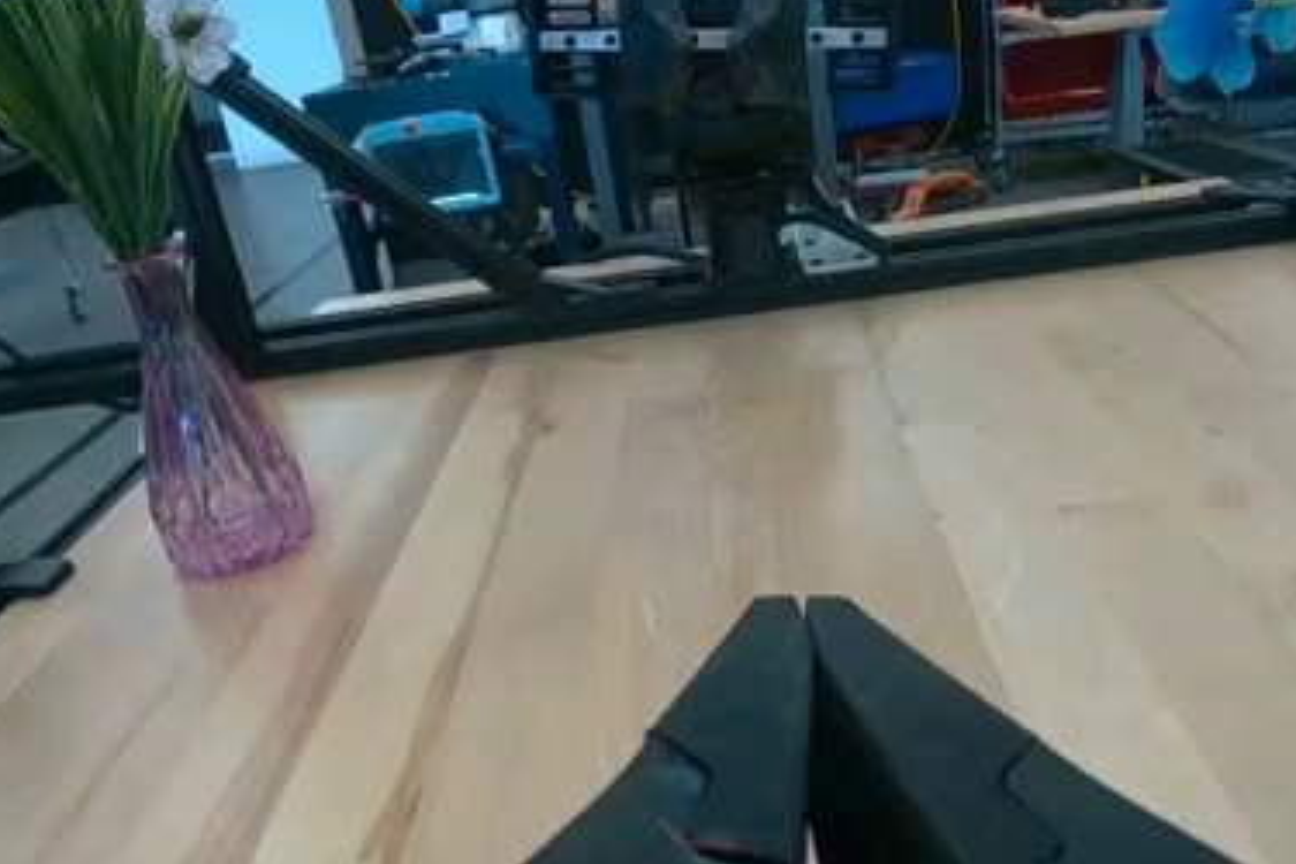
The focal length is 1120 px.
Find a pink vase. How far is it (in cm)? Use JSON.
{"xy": [226, 485], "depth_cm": 49.4}
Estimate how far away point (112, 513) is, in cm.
58.4
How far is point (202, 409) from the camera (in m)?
0.49
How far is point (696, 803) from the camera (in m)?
0.07
